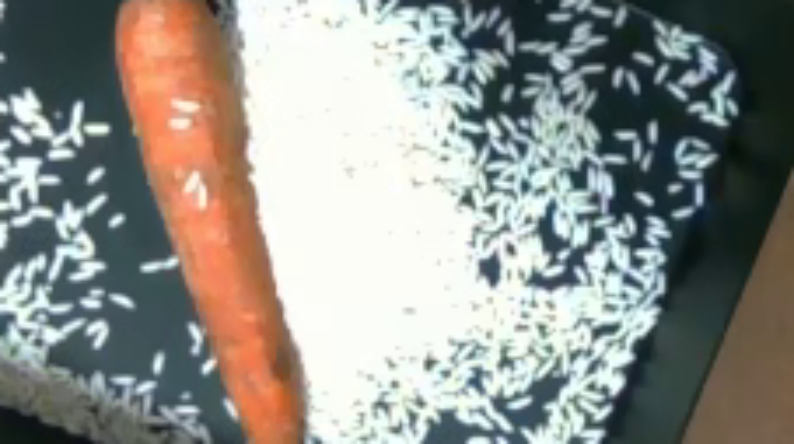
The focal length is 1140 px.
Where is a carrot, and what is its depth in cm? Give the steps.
Location: (169, 43)
Edges: (173, 242), (258, 220)
Span in pixels = sqrt((258 - 173)^2 + (242 - 220)^2) = 88 px
Actual span ≈ 2.1 cm
Depth = focal length * actual span / span in pixels = 1140 * 2.1 / 88 = 27.2 cm
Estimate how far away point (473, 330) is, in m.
0.308
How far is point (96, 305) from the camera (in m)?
0.302
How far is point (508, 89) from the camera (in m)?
0.317
